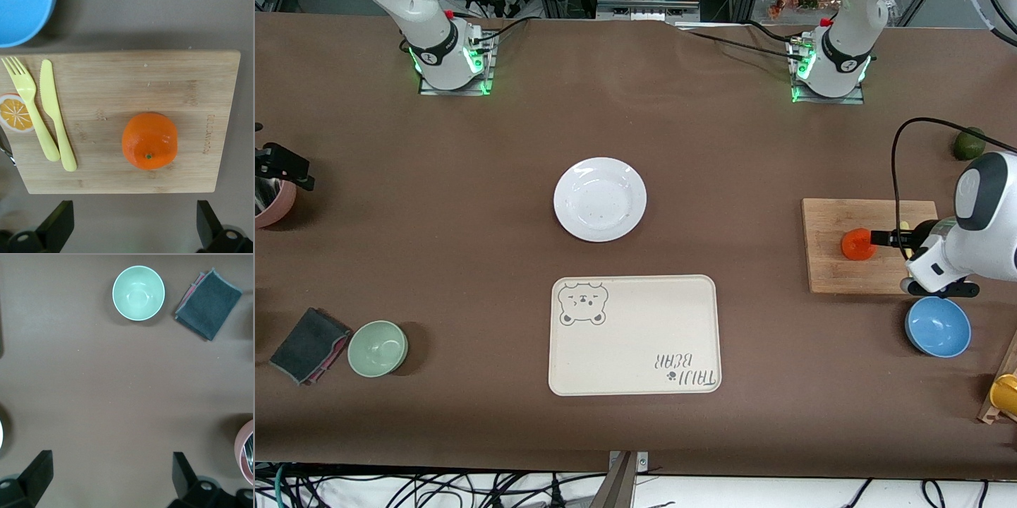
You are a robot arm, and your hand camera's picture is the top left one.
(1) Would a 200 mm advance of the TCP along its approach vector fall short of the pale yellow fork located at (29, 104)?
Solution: No.
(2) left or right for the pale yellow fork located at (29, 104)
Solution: Left.
